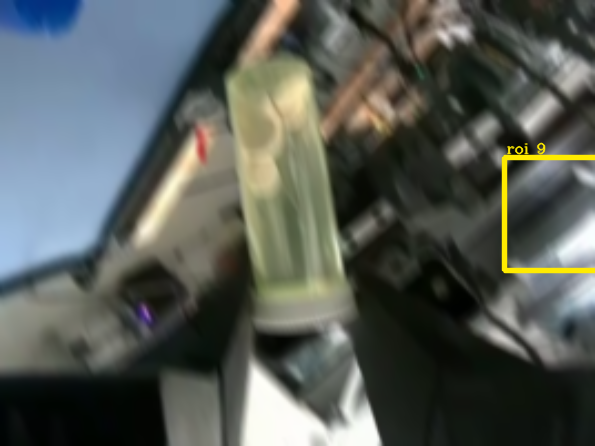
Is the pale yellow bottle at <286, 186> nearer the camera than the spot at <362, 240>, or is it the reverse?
That's the pale yellow bottle at <286, 186>.
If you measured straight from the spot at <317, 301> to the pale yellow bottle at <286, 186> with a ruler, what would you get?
Looks like 2.8 centimeters.
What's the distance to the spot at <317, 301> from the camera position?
It's roughly 8.8 centimeters from the lens.
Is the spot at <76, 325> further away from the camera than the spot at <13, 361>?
Yes.
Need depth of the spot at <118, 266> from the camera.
The spot at <118, 266> sits about 316.8 centimeters away.
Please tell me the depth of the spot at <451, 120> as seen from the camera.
20.8 centimeters, roughly.
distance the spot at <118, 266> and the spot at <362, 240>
Somewhere around 331.5 centimeters.
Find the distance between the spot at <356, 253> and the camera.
I'd say 22.8 centimeters.
